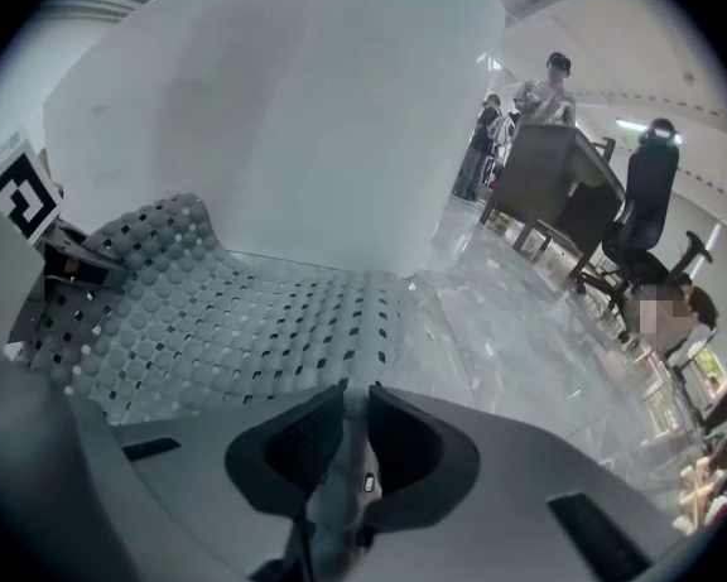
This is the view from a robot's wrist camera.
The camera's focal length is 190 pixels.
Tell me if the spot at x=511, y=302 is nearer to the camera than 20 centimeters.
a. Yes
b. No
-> b. No
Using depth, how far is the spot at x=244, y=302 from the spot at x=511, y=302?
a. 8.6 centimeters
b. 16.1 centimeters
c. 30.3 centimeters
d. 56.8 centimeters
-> d. 56.8 centimeters
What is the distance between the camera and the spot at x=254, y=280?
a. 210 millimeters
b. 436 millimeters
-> a. 210 millimeters
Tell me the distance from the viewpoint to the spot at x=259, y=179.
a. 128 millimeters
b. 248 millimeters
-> b. 248 millimeters
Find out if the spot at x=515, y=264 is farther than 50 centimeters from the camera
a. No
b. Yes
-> b. Yes
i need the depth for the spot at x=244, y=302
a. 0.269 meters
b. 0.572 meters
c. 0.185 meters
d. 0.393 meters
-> c. 0.185 meters
